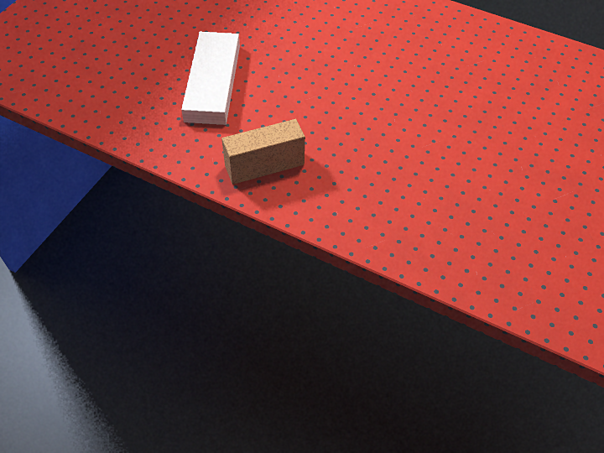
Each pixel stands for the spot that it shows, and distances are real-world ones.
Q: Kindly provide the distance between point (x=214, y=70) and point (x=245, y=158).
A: approx. 19.9 centimetres
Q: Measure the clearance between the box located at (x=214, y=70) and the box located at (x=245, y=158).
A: approx. 7.4 centimetres
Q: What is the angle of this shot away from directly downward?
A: approx. 35 degrees
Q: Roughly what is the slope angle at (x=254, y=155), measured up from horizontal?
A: approx. 90 degrees
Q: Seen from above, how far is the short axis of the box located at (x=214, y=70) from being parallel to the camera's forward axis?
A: approx. 86 degrees
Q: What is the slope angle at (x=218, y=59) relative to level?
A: approx. 0 degrees
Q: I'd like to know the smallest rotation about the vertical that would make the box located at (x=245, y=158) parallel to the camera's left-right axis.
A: approx. 20 degrees
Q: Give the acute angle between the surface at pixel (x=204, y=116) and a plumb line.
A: approx. 0 degrees
